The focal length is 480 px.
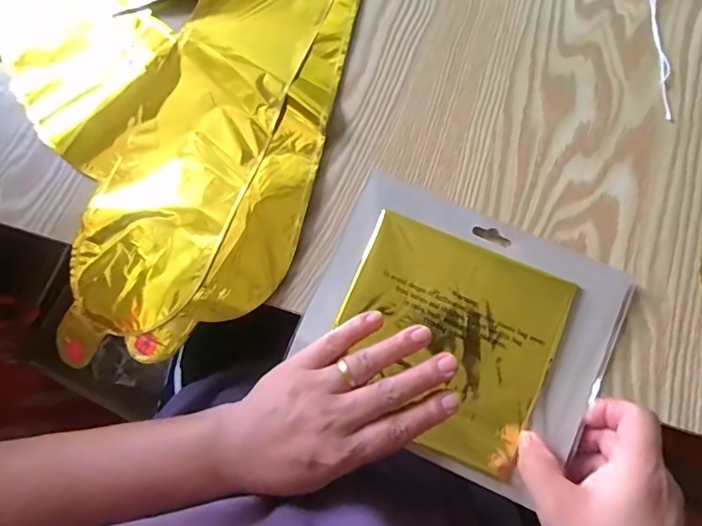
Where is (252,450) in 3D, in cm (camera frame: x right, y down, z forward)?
(-5.8, 11.2, 29.9)

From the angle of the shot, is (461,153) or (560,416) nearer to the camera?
(560,416)

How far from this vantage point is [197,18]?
14.94 inches

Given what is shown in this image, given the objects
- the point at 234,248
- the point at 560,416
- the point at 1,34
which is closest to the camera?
the point at 560,416

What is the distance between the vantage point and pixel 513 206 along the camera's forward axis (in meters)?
0.338

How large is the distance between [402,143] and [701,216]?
0.221m

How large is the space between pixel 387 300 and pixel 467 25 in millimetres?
232

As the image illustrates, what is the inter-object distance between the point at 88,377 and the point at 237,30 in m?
0.669

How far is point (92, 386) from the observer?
0.835m

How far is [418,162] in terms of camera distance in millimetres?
353

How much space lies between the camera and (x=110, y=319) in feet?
1.166

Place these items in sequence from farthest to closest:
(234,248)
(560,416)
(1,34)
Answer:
(1,34) > (234,248) > (560,416)

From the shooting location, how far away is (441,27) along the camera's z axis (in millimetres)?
373

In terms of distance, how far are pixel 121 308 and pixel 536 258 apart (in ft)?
0.959

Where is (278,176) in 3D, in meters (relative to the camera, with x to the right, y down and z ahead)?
(-0.052, -0.064, 0.355)

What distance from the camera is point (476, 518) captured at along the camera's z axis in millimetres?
384

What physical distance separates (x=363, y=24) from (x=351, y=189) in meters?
0.142

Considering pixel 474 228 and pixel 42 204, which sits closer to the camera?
pixel 474 228

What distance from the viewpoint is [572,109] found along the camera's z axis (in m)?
0.347

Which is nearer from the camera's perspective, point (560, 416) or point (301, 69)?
point (560, 416)

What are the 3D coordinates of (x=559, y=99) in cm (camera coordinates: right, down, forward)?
(15.9, -12.5, 34.9)

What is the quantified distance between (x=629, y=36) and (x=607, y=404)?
28.0 centimetres

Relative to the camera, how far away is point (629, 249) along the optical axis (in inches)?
12.76
